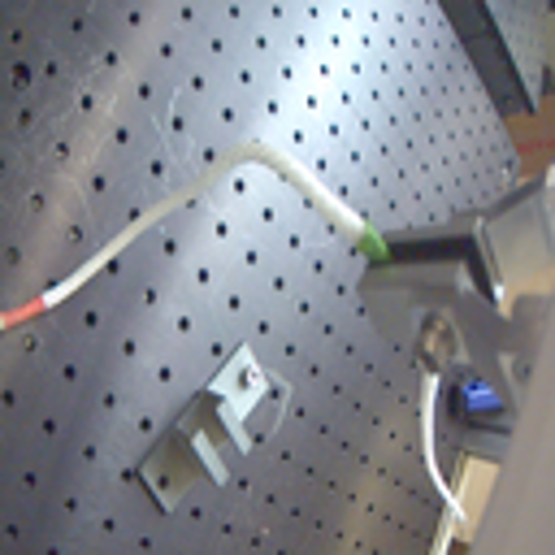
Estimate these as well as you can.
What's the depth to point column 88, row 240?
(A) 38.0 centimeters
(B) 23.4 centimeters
B
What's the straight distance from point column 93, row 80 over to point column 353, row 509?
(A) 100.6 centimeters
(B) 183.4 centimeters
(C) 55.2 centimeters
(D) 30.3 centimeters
D
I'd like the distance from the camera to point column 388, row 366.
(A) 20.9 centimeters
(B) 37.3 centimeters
B
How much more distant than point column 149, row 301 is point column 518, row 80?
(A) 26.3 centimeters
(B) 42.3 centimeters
B
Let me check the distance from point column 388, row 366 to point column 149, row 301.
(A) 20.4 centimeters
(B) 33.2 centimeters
A
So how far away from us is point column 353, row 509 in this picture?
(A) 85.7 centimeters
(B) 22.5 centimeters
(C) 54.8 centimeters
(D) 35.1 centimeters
D
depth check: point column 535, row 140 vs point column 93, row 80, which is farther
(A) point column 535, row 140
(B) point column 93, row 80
A
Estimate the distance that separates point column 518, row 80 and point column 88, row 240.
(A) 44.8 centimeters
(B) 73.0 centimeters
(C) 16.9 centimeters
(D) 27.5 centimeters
B
